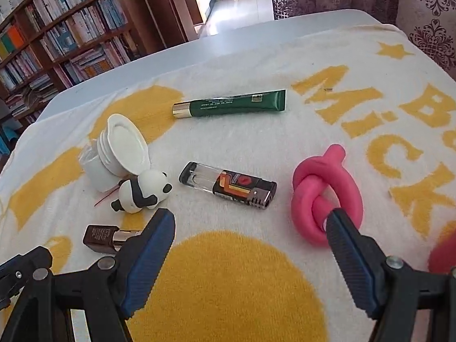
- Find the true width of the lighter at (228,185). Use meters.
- 0.023 meters
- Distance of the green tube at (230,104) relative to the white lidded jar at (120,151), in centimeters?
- 12.0 centimeters
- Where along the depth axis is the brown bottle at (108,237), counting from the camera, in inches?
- 6.6 inches
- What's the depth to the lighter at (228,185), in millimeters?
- 190 millimeters
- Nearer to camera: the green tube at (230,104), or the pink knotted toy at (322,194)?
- The pink knotted toy
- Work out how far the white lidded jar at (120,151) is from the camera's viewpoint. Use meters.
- 0.202 meters
